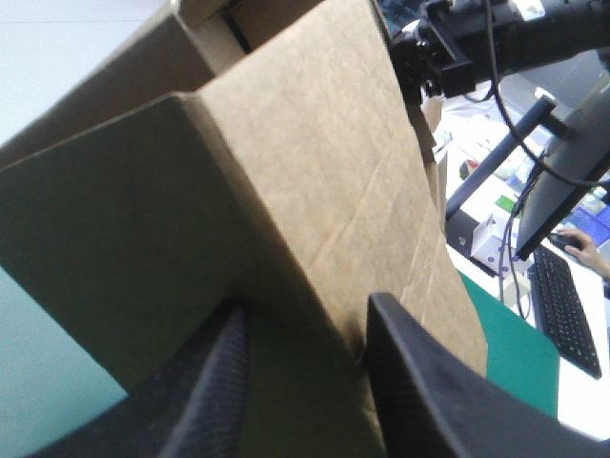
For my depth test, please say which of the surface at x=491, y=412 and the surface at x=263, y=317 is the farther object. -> The surface at x=263, y=317
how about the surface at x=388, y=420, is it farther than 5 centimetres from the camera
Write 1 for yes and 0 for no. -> 1
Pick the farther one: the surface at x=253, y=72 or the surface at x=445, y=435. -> The surface at x=253, y=72
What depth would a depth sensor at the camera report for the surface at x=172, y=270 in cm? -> 11.7 centimetres
